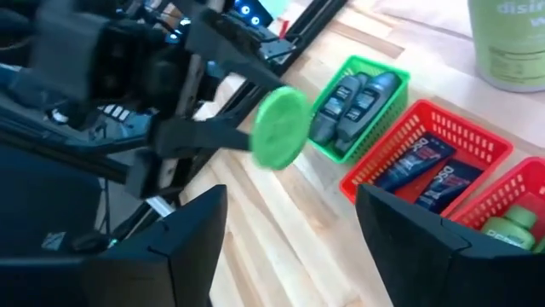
The lateral and vertical move bringing the gripper in line with the green bottle seen at 507,228 is 22 centimeters right and 11 centimeters down.
The approach depth from the fingertips to the red basket seen at 483,149 is about 19 centimeters.
Laterally, the red basket seen at 483,149 lies away from the gripper tips by 22 centimeters right.
For the fingertips to be even with the green bottle seen at 507,228, the arm must advance 13 centimeters.
